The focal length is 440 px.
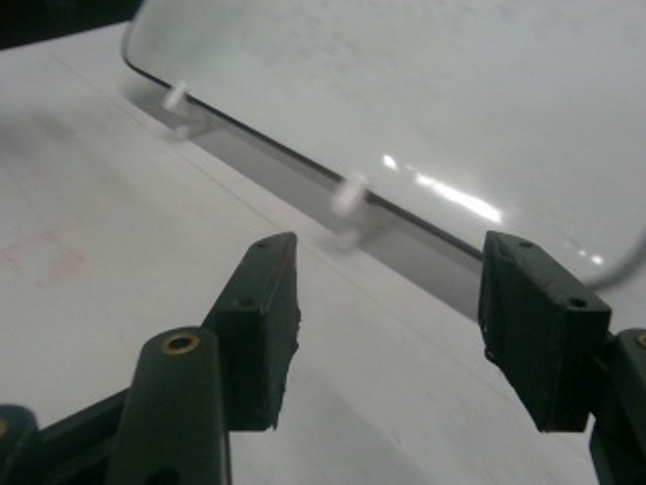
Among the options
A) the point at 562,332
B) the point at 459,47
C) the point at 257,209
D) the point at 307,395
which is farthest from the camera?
the point at 257,209

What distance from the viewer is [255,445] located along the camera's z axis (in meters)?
0.15

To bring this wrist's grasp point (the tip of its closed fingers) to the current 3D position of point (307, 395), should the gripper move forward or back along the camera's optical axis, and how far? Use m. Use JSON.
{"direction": "forward", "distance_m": 0.056}

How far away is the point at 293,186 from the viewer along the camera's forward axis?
26.8 centimetres

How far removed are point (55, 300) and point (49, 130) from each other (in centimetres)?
19.4

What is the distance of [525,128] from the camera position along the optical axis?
17.4cm

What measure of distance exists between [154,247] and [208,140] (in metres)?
0.11

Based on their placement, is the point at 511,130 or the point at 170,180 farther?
the point at 170,180

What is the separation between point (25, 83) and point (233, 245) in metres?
0.33

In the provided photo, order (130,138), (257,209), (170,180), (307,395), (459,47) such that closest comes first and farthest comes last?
1. (307,395)
2. (459,47)
3. (257,209)
4. (170,180)
5. (130,138)

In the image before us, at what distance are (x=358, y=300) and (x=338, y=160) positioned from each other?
72 millimetres

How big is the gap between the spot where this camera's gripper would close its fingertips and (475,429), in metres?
0.08

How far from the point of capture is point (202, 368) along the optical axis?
0.06 meters

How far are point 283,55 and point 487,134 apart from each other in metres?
0.14

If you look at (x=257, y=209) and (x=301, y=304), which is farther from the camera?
(x=257, y=209)

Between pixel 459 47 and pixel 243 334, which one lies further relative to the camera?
pixel 459 47

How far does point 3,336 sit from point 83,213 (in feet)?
0.28

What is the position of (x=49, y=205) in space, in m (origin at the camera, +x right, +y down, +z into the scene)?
(-0.165, -0.023, 0.275)

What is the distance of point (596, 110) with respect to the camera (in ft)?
0.53

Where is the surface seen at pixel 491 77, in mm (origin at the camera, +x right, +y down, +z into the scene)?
(74, -72, 187)

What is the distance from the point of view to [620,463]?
63 mm

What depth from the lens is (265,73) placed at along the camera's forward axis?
26.7 cm

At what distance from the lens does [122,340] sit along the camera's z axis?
195 millimetres

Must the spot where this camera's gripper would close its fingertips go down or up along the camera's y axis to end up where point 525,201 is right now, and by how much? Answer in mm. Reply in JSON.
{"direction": "up", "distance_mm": 23}

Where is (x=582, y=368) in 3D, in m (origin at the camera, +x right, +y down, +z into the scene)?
(0.043, 0.021, 0.070)

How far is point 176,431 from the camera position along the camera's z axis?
53mm

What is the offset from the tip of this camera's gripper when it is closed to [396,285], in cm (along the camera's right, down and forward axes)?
(1.9, 1.4, 9.2)
